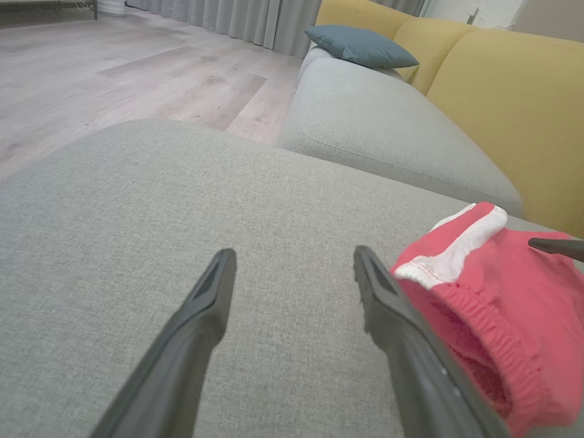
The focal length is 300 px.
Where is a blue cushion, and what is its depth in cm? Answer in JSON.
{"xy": [360, 46], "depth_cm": 147.3}
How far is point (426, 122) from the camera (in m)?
0.830
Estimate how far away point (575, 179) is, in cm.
59.7
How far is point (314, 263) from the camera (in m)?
0.245
